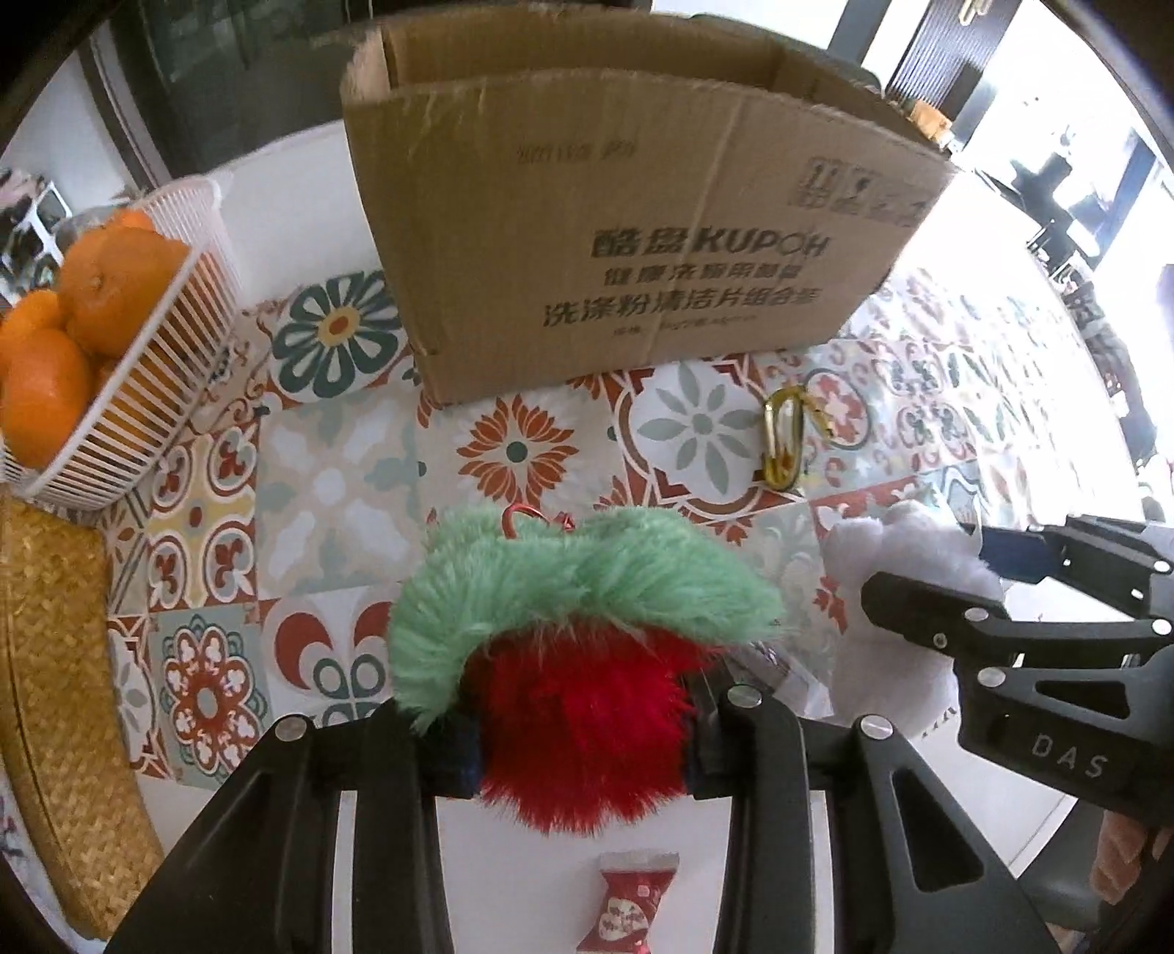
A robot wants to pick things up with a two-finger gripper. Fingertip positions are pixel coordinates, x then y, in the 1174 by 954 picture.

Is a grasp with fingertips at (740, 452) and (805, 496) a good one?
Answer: Yes

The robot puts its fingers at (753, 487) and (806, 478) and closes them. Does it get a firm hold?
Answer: Yes

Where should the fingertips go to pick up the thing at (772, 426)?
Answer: [[751, 448], [806, 461]]

